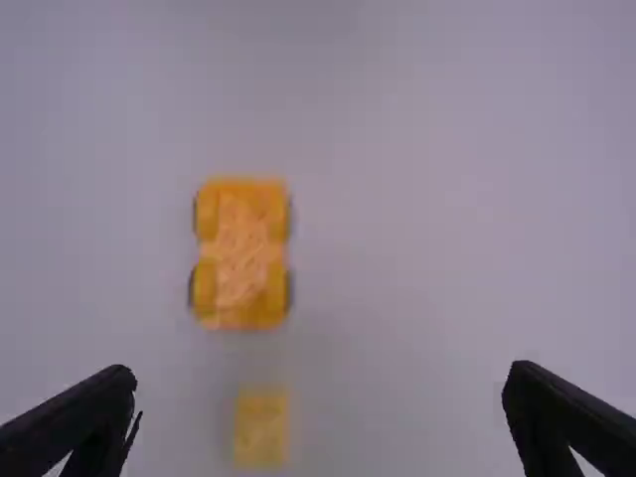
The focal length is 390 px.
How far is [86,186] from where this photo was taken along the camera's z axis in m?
0.255

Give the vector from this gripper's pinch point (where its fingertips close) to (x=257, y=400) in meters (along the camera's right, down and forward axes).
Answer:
(-0.040, 0.066, 0.153)

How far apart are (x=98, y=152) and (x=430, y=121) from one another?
0.787 feet

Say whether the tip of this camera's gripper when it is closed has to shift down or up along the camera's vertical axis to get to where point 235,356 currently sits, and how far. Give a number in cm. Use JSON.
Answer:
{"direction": "down", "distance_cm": 3.9}

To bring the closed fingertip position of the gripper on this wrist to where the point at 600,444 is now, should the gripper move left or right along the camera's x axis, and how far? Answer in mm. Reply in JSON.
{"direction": "right", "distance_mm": 46}

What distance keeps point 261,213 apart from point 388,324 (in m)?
0.116

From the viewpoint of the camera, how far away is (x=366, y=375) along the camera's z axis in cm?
26.4

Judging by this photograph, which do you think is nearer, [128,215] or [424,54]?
[128,215]

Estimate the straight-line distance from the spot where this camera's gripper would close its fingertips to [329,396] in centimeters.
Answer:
17.7

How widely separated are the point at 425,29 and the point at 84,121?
0.872 ft

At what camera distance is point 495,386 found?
27.7 centimetres

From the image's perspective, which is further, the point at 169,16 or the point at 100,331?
the point at 169,16

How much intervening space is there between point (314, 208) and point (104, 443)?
0.685ft

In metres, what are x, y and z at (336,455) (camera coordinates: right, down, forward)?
(0.011, 0.139, 0.253)

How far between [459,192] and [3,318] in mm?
317

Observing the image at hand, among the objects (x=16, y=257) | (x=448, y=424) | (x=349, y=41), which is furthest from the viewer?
(x=349, y=41)

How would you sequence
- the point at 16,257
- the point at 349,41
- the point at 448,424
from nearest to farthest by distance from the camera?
the point at 16,257
the point at 448,424
the point at 349,41

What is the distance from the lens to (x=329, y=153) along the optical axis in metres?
0.284

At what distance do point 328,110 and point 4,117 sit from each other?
0.217 m

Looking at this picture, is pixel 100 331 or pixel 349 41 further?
pixel 349 41

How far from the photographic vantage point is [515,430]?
0.091m

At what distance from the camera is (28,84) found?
0.259 m

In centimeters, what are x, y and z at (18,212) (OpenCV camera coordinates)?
(-19.2, -2.0, 24.7)

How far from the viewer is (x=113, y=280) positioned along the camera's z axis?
0.249 m

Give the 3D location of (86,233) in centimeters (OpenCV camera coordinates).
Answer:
(-15.1, -0.7, 25.1)

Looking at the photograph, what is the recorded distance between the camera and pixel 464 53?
12.37 inches

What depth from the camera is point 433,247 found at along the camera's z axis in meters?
0.285
